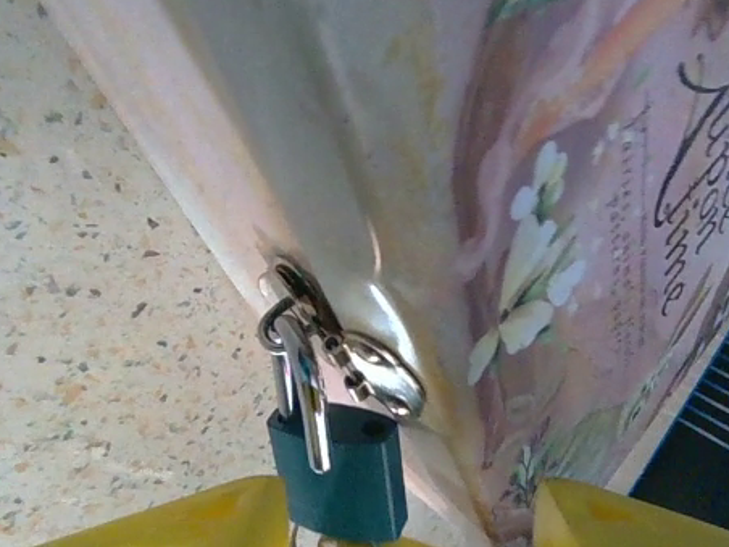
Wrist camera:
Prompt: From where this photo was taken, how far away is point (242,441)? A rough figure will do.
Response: The estimated depth of point (242,441) from the camera is 20 cm.

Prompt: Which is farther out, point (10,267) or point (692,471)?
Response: Between point (10,267) and point (692,471), the greater distance from the camera belongs to point (692,471).

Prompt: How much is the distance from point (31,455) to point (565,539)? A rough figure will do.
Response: The real-world distance between point (31,455) and point (565,539) is approximately 13 cm.

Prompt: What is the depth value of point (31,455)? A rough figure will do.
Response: Along the camera's viewing axis, point (31,455) is 15 cm out.

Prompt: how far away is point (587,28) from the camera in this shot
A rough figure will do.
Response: Measured from the camera, point (587,28) is 8 cm away.

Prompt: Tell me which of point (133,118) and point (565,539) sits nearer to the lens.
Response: In the depth comparison of point (133,118) and point (565,539), the closer one is point (565,539).

